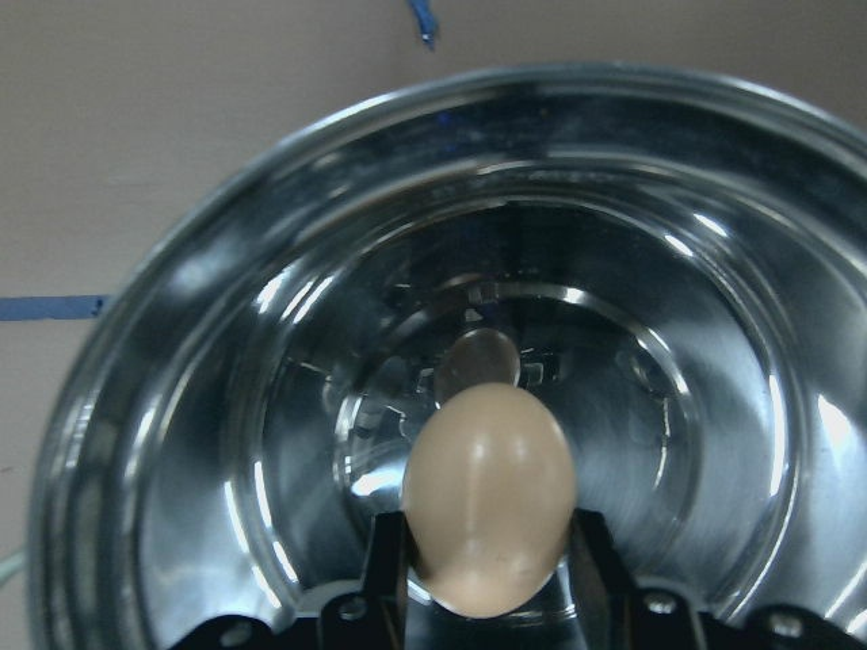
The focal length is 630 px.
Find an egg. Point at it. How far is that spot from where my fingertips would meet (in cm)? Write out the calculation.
Where the fingertips would meet: pixel (485, 551), depth ≈ 16.0 cm
Egg: pixel (489, 493), depth ≈ 14.6 cm
Forward = object depth − fingertip depth = 14.6 − 16.0 = -1.4 cm
Right of the fingertips ≈ 0.0 cm
Down from the fingertips ≈ -1.9 cm
Distance = √(forward² + right² + down²) = √((-1.4)² + 0.0² + (-1.9)²) = 2.4 cm
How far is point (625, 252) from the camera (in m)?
0.200
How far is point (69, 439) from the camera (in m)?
0.154
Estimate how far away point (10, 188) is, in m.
0.250
